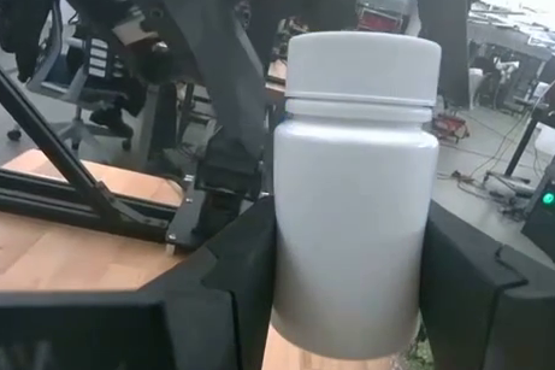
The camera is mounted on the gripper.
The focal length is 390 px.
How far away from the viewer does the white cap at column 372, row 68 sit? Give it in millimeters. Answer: Looks like 78 mm.
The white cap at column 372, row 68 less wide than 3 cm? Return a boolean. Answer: true
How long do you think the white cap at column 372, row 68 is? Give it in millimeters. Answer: I'd guess 33 mm.
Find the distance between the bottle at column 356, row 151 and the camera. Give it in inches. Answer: Maybe 3.1 in.
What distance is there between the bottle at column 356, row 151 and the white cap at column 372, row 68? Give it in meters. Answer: approx 0.017 m
